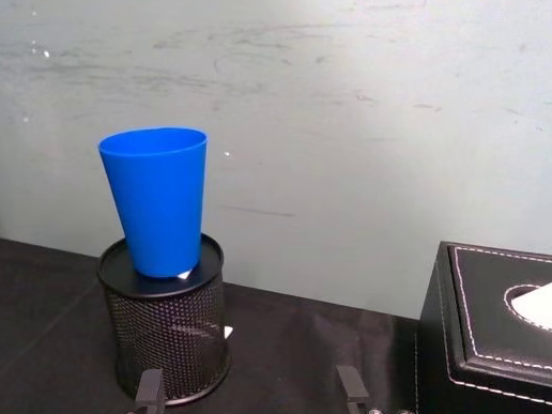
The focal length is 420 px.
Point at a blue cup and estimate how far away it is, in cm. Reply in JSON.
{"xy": [158, 200], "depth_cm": 23.4}
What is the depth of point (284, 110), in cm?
59.0
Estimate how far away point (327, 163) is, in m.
0.600
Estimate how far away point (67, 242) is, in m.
0.906
